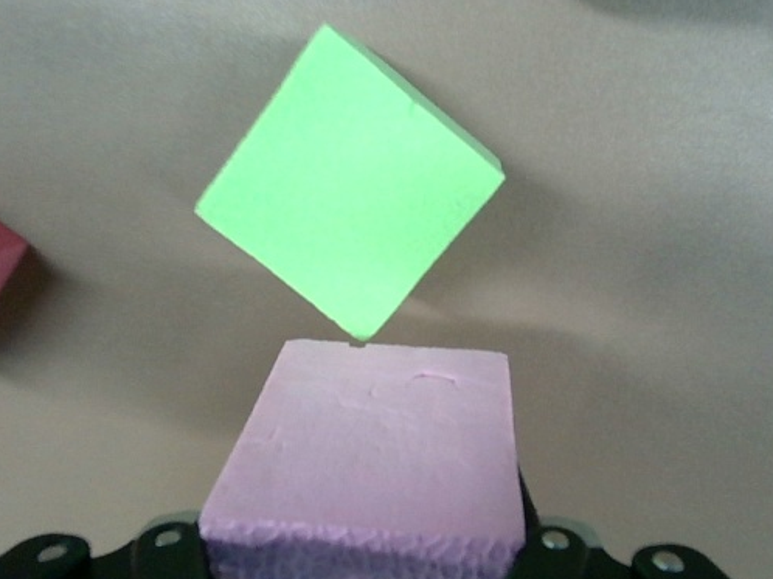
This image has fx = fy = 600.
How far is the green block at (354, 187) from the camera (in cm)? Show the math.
Real size: about 5.8 cm
Edge pixels: (261, 115), (440, 254)
Size in pixels = sqrt((440 - 261)^2 + (254 - 115)^2) = 227 px
Distance = focal length * real size / size in pixels = 600 * 5.8 / 227 = 15.3 cm
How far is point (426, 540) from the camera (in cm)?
10.6
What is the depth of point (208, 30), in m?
0.203
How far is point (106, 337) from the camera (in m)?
0.238
